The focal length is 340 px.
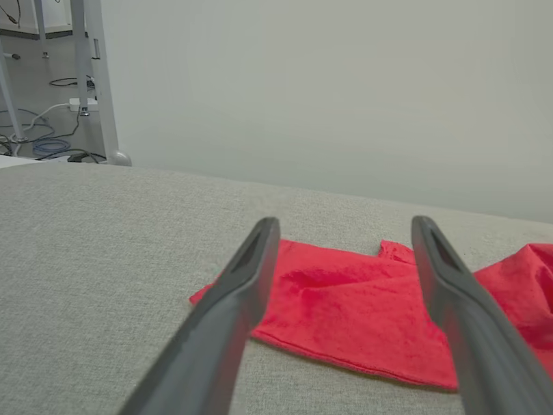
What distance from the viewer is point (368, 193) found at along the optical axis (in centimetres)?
67.8

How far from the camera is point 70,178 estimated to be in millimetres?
416

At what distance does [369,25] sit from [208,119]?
1.098 ft

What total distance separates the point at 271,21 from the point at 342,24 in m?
0.116

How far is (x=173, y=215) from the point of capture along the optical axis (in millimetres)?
357

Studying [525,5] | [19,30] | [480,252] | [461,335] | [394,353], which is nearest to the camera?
[461,335]

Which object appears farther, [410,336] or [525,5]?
[525,5]

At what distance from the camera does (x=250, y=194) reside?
41.1 centimetres

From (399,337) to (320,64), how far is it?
0.478m

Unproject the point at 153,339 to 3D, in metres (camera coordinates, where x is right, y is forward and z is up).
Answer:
(-0.080, 0.235, -0.087)

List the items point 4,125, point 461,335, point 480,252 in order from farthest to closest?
point 4,125
point 480,252
point 461,335

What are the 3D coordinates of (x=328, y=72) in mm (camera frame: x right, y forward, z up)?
(89, 568, 234)

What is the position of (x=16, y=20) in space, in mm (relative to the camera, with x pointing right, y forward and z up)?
(-1594, 2234, 1157)

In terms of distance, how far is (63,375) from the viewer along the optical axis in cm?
21.2

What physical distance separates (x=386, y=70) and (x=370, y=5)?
0.104 meters

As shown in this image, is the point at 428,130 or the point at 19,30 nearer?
the point at 428,130

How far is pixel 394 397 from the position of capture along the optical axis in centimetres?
20.5

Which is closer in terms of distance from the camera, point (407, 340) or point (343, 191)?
point (407, 340)

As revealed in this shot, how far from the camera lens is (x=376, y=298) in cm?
24.4

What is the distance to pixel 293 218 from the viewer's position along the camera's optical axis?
1.209 ft

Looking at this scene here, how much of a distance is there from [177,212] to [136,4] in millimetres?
416

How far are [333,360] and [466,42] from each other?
1.772 ft

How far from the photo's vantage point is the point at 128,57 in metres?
0.622
